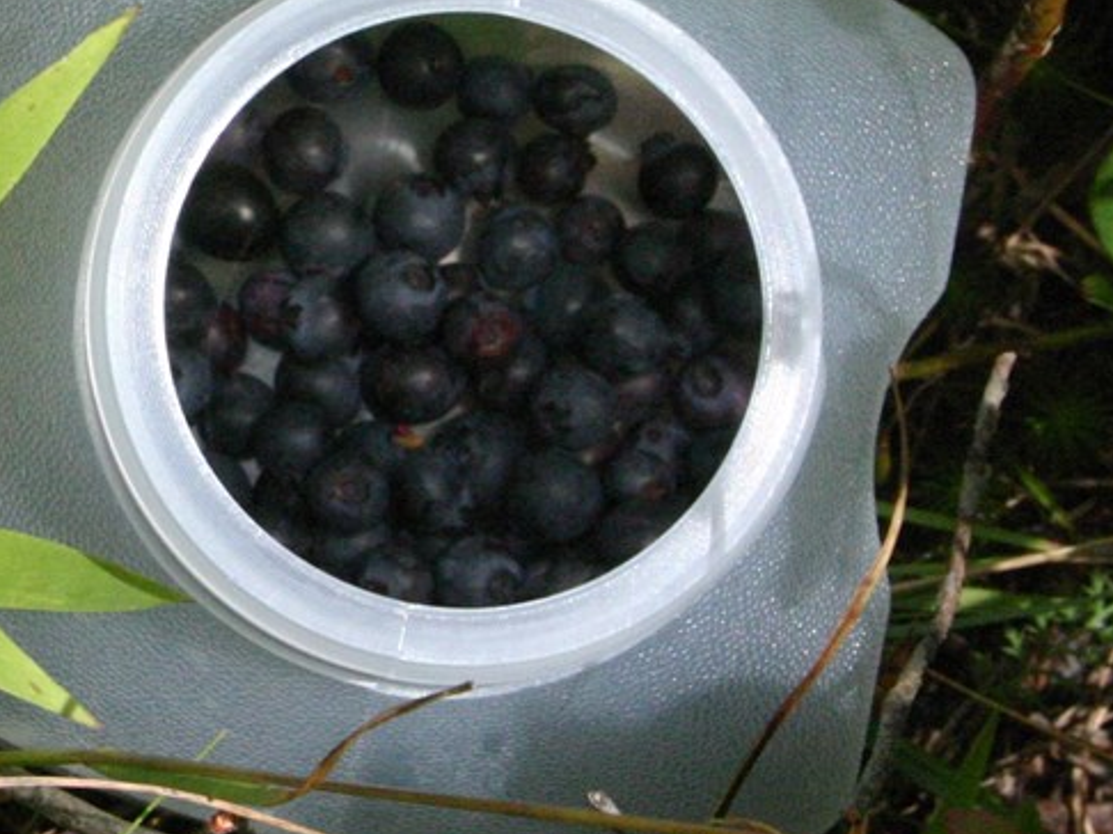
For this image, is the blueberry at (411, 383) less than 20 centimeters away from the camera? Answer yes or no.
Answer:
No.
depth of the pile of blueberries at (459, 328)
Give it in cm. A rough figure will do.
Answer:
~42 centimeters.
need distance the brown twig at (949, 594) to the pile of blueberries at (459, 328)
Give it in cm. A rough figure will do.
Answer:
~8 centimeters.
